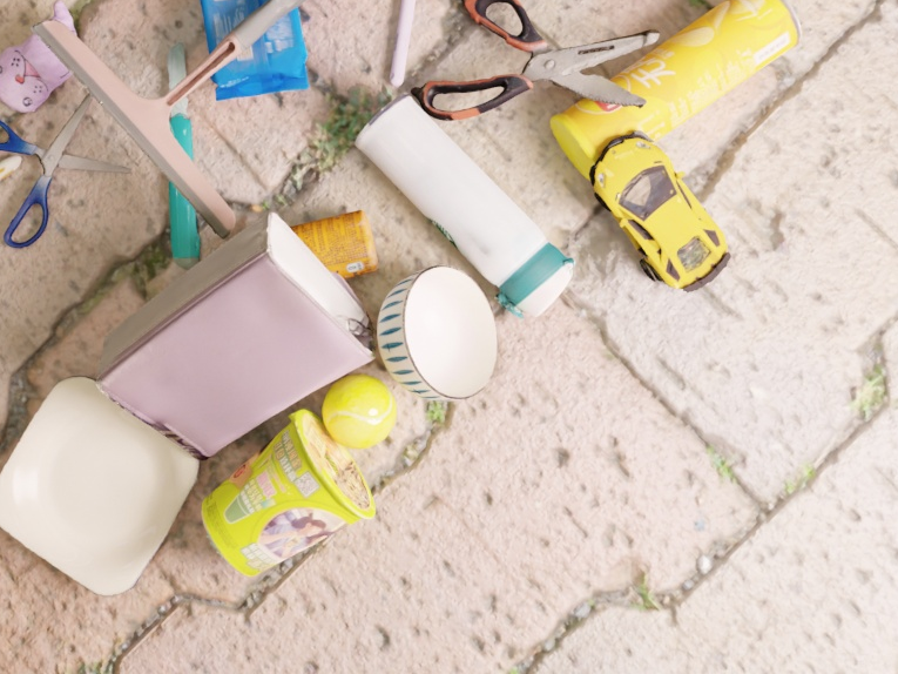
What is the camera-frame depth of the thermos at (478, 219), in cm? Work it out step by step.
Opposite edges: (375, 115), (556, 300)
Actual size across the view ≈ 23.0 cm
Size in pixels = √((556 − 375)² + (300 − 115)²) = 259 px
Focal length ≈ 1080 px
Depth = focal length × actual size / size in pixels = 1080 × 23.0 / 259 = 95.9 cm
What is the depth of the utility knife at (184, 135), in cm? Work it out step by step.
Opposite edges: (174, 45), (187, 268)
Actual size across the view ≈ 21.3 cm
Size in pixels = √((187 − 174)² + (268 − 45)²) = 223 px
Depth = focal length × actual size / size in pixels = 1080 × 21.3 / 223 = 103.2 cm
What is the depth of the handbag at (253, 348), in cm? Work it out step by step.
Opposite edges: (129, 412), (334, 272)
Actual size across the view ≈ 21.3 cm
Size in pixels = √((334 − 129)² + (412 − 272)²) = 248 px
Depth = focal length × actual size / size in pixels = 1080 × 21.3 / 248 = 92.8 cm
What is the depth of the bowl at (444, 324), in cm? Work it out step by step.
Opposite edges: (436, 265), (436, 400)
Actual size across the view ≈ 11.7 cm
Size in pixels = 400 − 265 = 135 px
Depth = focal length × actual size / size in pixels = 1080 × 11.7 / 135 = 93.6 cm
